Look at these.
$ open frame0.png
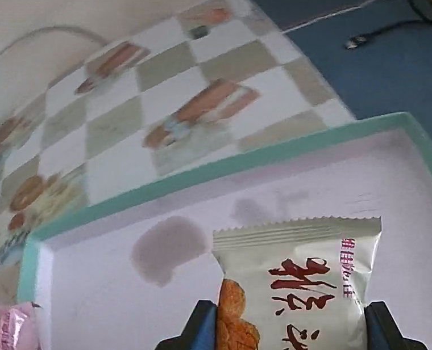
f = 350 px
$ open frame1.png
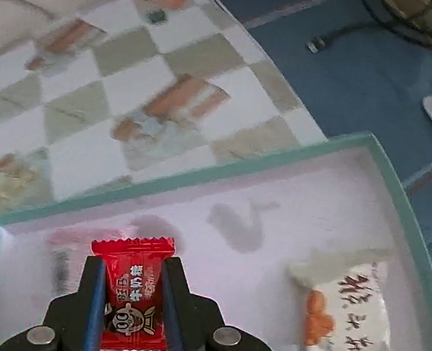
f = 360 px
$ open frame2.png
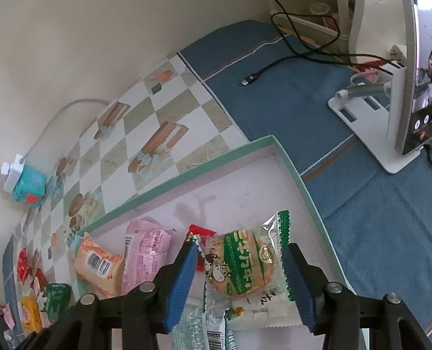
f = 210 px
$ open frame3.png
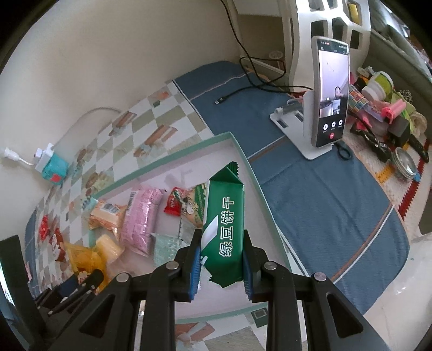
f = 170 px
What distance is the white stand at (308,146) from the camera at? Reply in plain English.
As far as I can tell, the white stand at (308,146) is 22.5 cm from the camera.
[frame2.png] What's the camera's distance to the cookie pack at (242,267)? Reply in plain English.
Along the camera's viewing axis, the cookie pack at (242,267) is 13.2 cm out.
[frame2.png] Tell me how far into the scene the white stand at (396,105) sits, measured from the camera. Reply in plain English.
The white stand at (396,105) sits 11.1 cm from the camera.
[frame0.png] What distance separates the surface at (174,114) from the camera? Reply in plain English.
As far as I can tell, the surface at (174,114) is 30.7 cm from the camera.
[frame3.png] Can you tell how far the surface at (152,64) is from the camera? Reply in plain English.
Relative to the camera, the surface at (152,64) sits at a depth of 35.0 cm.
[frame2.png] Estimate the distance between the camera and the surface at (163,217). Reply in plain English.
Measured from the camera, the surface at (163,217) is 22.5 cm away.
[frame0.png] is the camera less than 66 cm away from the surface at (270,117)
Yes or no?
Yes.
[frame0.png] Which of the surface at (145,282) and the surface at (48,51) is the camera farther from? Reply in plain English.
Of the surface at (145,282) and the surface at (48,51), the more distant from the viewpoint is the surface at (48,51).
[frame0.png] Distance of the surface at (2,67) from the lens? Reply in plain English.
From where the picture was taken, the surface at (2,67) is about 41.7 cm away.
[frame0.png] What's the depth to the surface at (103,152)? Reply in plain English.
Seen from the camera, the surface at (103,152) lies at a depth of 31.3 cm.
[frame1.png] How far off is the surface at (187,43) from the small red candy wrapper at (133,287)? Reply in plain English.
Between the small red candy wrapper at (133,287) and the surface at (187,43), the distance is 29.3 cm.
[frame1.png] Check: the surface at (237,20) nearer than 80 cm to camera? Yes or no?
Yes.
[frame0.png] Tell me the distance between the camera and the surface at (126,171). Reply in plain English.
Measured from the camera, the surface at (126,171) is 28.7 cm away.
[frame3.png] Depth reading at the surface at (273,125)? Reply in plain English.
The camera sees the surface at (273,125) at a depth of 25.9 cm.
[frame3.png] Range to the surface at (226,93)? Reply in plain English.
As far as I can tell, the surface at (226,93) is 32.3 cm from the camera.
